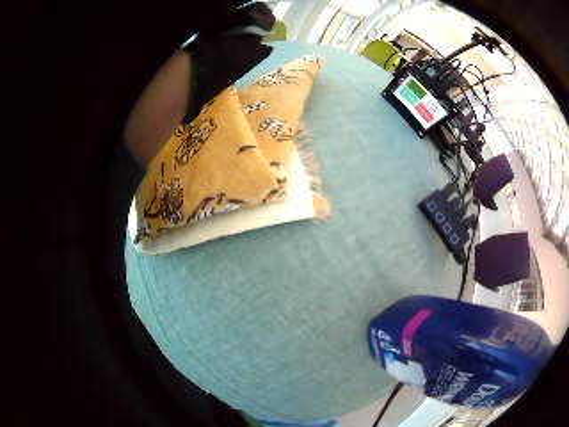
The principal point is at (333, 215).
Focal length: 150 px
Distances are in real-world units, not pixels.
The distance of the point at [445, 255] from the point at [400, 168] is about 17 cm.
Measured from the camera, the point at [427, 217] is 19 cm away.
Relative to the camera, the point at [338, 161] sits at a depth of 15 cm.
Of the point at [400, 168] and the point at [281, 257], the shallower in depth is the point at [281, 257].
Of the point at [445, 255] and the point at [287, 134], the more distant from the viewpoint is the point at [445, 255].
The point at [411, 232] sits 17 cm from the camera.
